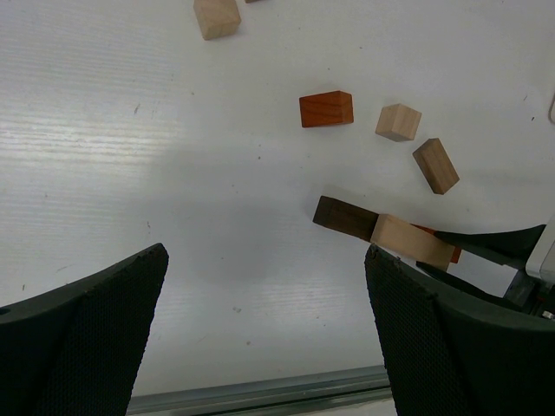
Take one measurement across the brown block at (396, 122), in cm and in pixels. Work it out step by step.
Physical size ≈ 4.1 cm
Edges: (379, 117), (417, 129)
Size in pixels = √((417 − 379)² + (129 − 117)²) = 40 px
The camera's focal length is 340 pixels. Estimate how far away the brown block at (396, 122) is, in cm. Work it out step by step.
Distance = focal length × physical size ÷ size in pixels = 340 × 4.1 ÷ 40 = 34.8 cm
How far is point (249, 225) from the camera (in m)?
0.337
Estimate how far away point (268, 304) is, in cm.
35.6
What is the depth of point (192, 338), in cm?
33.5
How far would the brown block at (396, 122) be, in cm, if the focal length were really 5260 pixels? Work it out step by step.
Distance = focal length × physical size ÷ size in pixels = 5260 × 4.1 ÷ 40 = 539.1 cm
